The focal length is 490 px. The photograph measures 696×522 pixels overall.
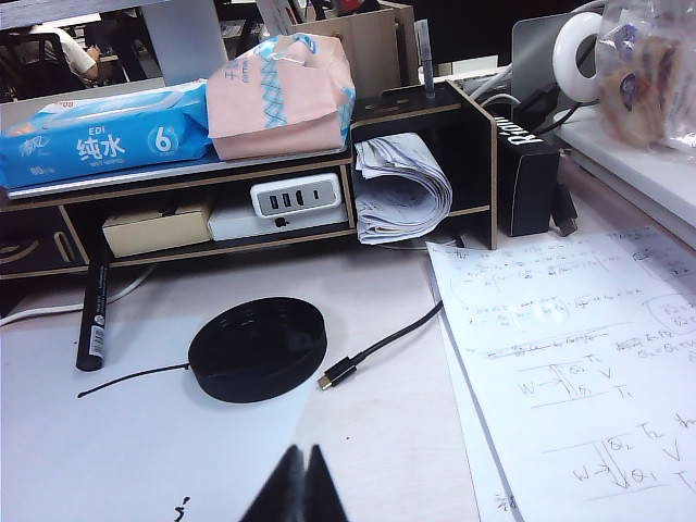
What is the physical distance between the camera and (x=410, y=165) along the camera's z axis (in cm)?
38.2

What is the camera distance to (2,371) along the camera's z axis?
401mm

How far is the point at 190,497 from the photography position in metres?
0.27

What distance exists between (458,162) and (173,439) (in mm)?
368

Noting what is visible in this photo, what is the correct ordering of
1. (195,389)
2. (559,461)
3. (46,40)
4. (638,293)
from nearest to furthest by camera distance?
(559,461)
(195,389)
(638,293)
(46,40)

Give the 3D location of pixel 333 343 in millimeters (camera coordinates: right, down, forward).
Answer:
(-16, 63, 373)

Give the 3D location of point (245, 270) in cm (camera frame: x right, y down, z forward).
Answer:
(-10.9, 1.1, 49.5)

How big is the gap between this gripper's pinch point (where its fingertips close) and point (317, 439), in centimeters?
21.1

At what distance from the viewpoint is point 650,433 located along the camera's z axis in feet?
0.87

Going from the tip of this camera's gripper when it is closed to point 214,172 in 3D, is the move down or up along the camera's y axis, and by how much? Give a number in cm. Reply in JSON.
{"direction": "up", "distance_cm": 11.1}

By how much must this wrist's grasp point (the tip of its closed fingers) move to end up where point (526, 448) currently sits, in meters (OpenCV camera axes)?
(0.101, 0.064, 0.171)

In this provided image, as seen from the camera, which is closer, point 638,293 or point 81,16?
point 638,293

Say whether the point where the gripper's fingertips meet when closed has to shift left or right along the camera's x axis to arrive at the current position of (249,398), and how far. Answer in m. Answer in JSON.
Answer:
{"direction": "left", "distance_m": 0.060}

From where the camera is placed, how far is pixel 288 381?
0.33m

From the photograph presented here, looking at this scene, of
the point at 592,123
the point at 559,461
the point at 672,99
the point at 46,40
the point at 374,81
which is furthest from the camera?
the point at 46,40

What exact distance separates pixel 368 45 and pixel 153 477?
501 millimetres

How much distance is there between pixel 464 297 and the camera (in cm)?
39.3

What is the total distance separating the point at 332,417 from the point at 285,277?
0.19m

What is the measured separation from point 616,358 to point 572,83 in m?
0.33

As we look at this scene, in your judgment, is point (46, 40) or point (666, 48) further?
point (46, 40)

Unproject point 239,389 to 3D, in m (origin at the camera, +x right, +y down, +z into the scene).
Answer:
(-0.075, 0.086, 0.325)

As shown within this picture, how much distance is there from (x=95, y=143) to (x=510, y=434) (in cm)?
38.1

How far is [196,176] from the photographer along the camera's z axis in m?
0.42

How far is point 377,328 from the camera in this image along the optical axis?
0.38 meters

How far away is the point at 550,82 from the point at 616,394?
17.91 inches

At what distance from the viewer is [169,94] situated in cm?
46.9
